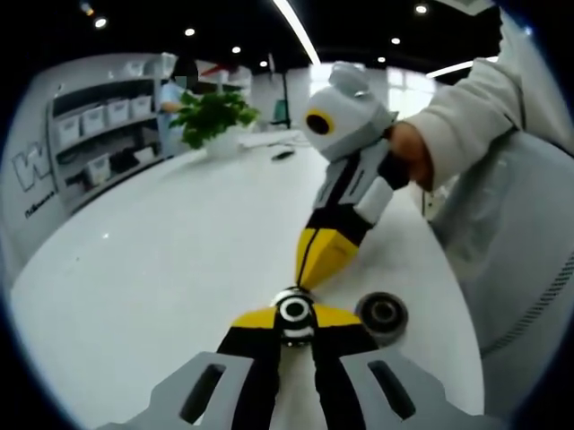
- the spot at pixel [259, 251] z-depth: 21cm
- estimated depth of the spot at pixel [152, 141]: 206cm
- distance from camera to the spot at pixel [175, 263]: 19cm
